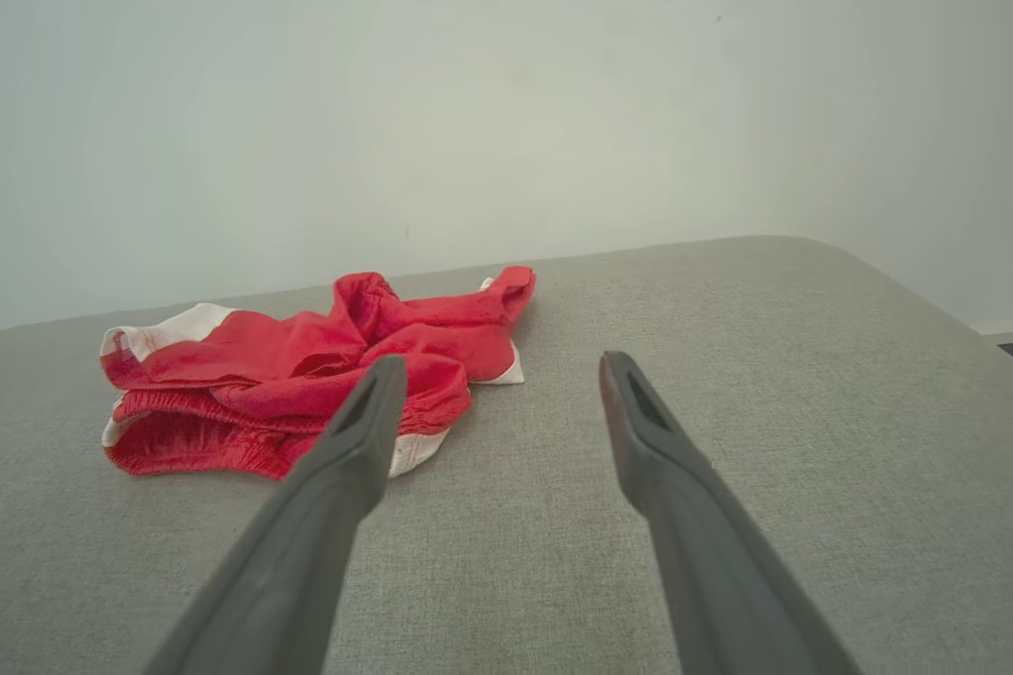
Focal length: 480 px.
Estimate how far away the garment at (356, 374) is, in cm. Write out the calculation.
Physical size ≈ 22.9 cm
Edges: (111, 383), (505, 370)
Apparent size = √((505 − 111)² + (383 − 370)²) = 394 px
Depth = focal length × physical size / apparent size = 480 × 22.9 / 394 = 27.9 cm
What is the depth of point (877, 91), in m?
0.56
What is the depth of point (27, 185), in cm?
60.4
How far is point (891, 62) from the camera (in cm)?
54.6
